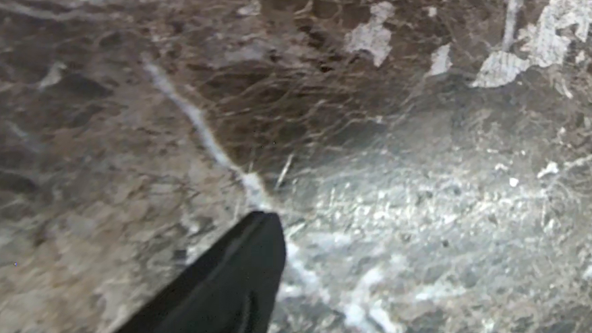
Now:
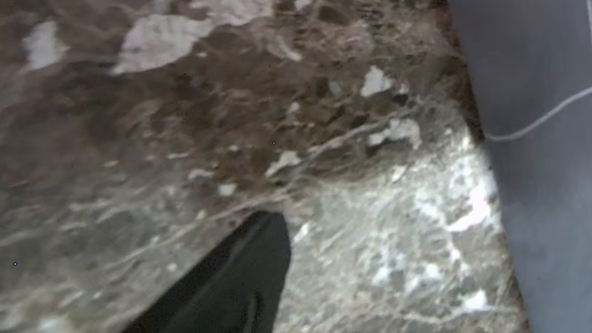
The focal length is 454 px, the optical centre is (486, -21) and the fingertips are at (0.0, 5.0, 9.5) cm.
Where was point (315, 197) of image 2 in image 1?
[562, 200]
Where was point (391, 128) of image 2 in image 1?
out of view
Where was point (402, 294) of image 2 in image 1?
out of view
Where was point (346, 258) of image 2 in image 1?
[571, 252]
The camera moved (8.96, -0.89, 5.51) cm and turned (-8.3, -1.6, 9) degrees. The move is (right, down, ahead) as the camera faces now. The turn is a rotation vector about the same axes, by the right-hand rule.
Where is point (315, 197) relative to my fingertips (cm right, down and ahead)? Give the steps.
Match in image 1: (562, 200)
Lens distortion: small
Without the rotation = (562, 200) rotated by (8.3, 1.6, -9) degrees = (598, 110)
Parallax in x = 598 - 315 = 283 px
Pixels from centre = 598 - 486 = 112 px
Depth = (focal length * move right - pixels from centre * move ahead) / parallax = (454 * 8.96 - 112 * 5.51) / 283 = (4067.84 - 617.12) / 283 = 3450.72 / 283 = 12.2 cm
Right of the camera ~ -4.6 cm
Down from the camera ~ 5.5 cm
Offset = (right, down, depth) - fingertips = (-4.6, 5.5, 12.2) - (0.0, 5.0, 9.5) = (-4.6, 0.5, 2.7) cm
Between the fingers? no
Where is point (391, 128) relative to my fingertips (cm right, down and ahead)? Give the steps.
Match in image 1: out of view, so can't triangulate
Depth by eye ~ 12.8 cm
Right of the camera ~ -2.7 cm
Down from the camera ~ 3.9 cm
Offset = (right, down, depth) - fingertips = (-2.7, 3.9, 12.8) - (0.0, 5.0, 9.5) = (-2.7, -1.1, 3.3) cm
Between the fingers? no
